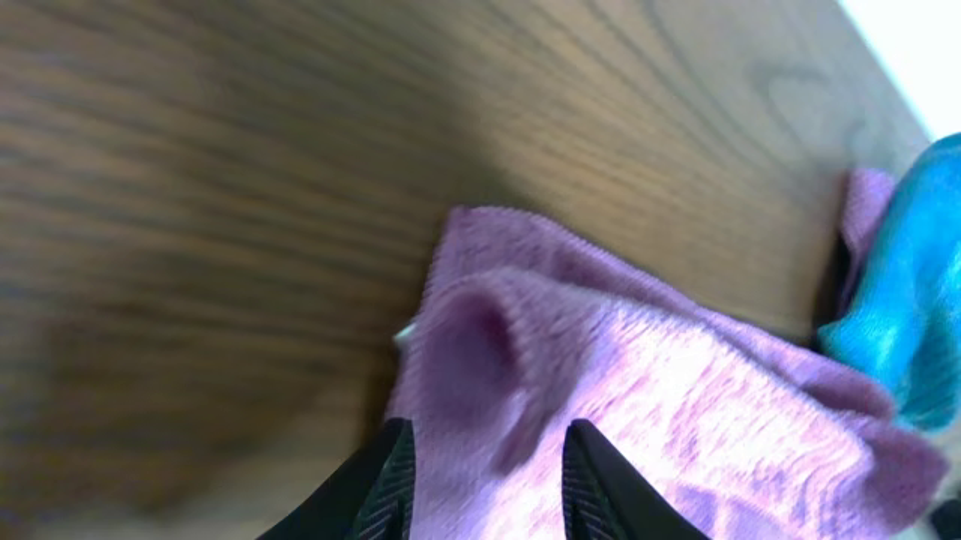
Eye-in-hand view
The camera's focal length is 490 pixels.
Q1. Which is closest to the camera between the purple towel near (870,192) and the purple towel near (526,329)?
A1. The purple towel near (526,329).

